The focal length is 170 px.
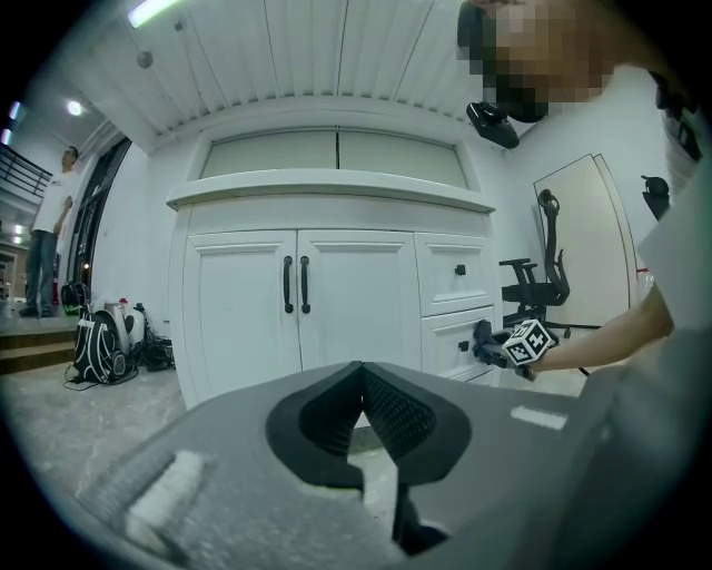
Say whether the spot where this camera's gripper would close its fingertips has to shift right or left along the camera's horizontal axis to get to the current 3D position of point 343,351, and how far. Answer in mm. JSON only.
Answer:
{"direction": "left", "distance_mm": 40}

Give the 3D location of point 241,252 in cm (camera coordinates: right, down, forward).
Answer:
(-25.7, -6.2, 32.6)

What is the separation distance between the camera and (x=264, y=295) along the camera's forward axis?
1.074 feet

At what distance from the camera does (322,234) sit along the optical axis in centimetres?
36.2

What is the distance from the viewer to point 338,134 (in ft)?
5.418

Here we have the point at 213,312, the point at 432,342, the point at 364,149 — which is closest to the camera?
the point at 213,312

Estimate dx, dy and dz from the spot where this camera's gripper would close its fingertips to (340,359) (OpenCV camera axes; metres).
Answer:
(-0.045, 0.120, 0.237)

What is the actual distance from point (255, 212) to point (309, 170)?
156 mm

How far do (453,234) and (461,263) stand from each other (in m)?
0.086

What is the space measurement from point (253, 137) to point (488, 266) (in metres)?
2.651

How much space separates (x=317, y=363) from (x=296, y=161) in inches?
78.20

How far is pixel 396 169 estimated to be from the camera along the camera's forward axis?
1.689m

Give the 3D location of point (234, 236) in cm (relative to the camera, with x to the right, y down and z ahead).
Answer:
(-27.7, -9.8, 32.0)

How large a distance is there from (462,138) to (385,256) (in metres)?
2.743

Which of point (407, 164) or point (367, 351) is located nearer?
point (367, 351)

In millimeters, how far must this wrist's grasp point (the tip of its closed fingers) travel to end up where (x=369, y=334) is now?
265

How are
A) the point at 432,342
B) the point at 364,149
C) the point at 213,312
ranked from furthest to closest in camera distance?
the point at 364,149 → the point at 432,342 → the point at 213,312

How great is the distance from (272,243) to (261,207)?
0.093 m

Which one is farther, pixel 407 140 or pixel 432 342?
pixel 407 140

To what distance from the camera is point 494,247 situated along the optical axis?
0.463 meters

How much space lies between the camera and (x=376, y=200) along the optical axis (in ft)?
1.303

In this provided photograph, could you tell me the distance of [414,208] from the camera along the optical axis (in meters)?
0.417

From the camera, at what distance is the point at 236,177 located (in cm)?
29.9

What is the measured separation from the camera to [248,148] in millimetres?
1476

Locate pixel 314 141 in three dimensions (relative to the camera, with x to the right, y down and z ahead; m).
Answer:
(-0.507, -1.620, 1.598)

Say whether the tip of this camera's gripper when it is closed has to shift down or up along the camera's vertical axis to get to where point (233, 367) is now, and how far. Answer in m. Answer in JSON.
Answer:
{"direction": "down", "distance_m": 0.141}

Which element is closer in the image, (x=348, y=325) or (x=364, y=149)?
(x=348, y=325)
